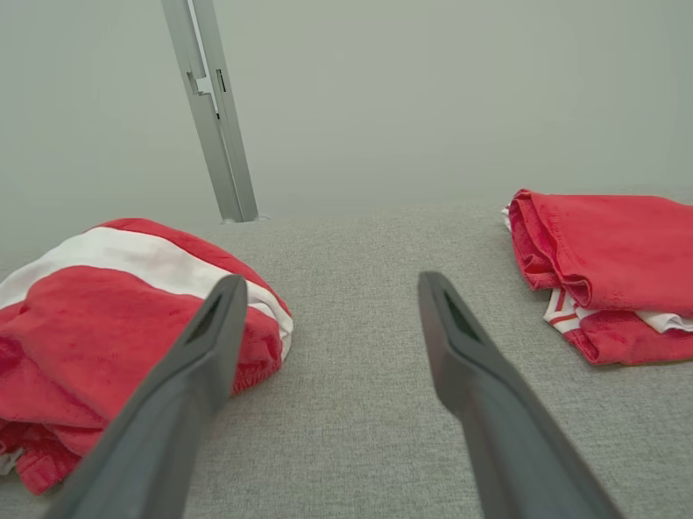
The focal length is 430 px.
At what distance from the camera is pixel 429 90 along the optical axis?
688 mm

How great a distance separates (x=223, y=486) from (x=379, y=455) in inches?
3.07

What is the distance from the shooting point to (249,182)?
2.539ft

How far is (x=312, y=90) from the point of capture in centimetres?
68.7

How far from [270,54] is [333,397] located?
1.926ft

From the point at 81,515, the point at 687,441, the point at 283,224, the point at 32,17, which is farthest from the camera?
the point at 32,17

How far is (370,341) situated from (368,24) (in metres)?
0.542

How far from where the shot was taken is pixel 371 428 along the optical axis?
0.749 ft

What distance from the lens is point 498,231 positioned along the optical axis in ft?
1.302

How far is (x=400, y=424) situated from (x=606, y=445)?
3.82 inches

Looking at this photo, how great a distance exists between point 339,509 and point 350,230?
0.893 feet

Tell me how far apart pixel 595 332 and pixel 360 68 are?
551 mm

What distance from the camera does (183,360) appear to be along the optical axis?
0.080 meters

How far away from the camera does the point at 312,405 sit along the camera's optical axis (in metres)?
0.241

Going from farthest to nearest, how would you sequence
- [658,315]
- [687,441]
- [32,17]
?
[32,17], [658,315], [687,441]

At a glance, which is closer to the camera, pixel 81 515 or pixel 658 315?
pixel 81 515

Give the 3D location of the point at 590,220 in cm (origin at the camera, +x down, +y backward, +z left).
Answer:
(-2.8, -32.4, -17.7)

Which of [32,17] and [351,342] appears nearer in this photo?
[351,342]

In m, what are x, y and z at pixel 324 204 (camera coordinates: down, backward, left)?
(-0.101, -0.789, 0.041)

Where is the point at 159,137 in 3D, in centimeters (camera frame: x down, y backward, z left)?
(-21.4, -72.8, 32.9)

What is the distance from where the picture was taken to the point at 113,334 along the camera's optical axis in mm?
187

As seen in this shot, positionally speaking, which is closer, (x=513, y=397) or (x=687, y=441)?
(x=513, y=397)

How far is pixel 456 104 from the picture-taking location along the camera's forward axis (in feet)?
2.294
